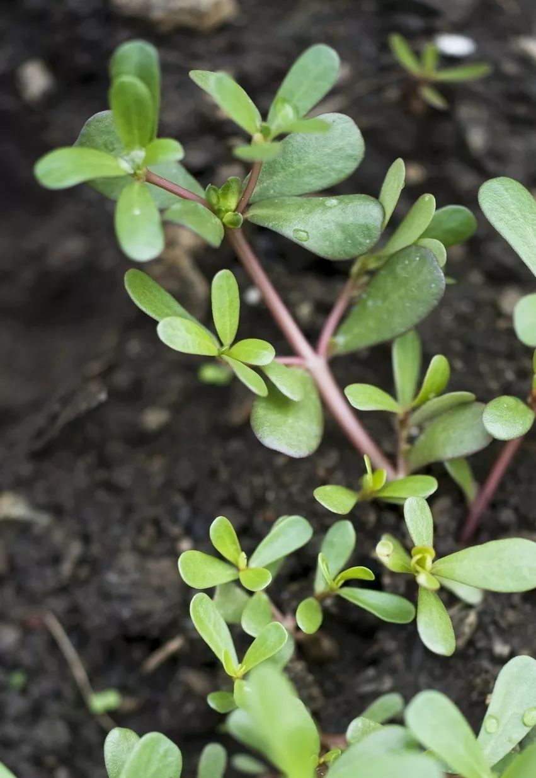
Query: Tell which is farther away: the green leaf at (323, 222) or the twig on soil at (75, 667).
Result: The twig on soil.
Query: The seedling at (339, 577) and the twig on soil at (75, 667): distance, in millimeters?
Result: 86 mm.
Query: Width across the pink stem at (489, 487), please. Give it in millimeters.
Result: 3 mm.
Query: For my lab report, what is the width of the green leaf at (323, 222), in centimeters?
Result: 1.1 cm.
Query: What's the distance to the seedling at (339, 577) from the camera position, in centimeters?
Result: 19.2 cm.
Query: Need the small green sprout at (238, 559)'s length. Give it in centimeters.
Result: 2.5 cm.
